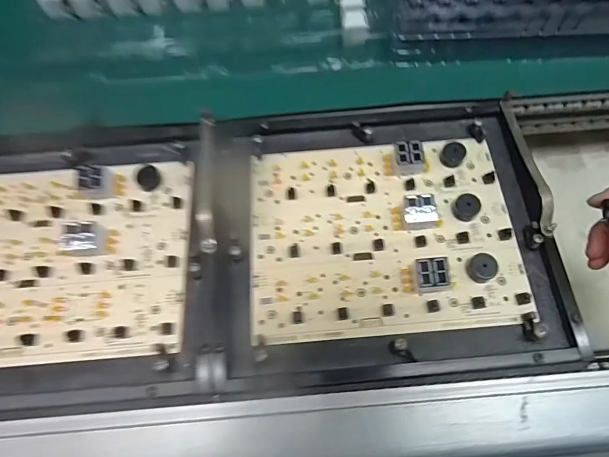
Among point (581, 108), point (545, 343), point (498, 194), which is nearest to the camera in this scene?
point (545, 343)

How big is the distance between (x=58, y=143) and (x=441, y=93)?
0.37 metres

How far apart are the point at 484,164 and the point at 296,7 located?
26.3 centimetres

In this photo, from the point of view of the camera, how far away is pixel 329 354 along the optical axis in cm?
28.4

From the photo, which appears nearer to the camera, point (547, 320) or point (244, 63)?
point (547, 320)

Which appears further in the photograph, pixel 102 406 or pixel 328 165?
pixel 328 165

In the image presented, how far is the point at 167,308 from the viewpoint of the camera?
12.01 inches

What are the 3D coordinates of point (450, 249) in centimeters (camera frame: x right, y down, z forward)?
(11.9, 1.7, 30.5)

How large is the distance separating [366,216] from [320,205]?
0.04 meters

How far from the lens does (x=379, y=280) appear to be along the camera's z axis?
301mm

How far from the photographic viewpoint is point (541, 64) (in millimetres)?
365

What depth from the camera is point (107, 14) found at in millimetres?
420

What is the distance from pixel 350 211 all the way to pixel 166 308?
6.59 inches

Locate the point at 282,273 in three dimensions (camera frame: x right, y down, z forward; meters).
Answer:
(-0.017, 0.036, 0.308)

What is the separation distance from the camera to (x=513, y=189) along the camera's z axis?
1.060 ft

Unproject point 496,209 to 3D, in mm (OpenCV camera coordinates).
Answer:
(163, -16, 316)

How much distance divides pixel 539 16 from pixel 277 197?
29.2cm

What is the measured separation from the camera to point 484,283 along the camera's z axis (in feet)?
0.96

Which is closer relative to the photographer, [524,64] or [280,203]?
[280,203]

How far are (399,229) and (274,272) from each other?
0.359 ft

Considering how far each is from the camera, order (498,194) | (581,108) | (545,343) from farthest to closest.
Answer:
(581,108)
(498,194)
(545,343)

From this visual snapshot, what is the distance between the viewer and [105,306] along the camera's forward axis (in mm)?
308

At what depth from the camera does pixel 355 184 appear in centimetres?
33.5
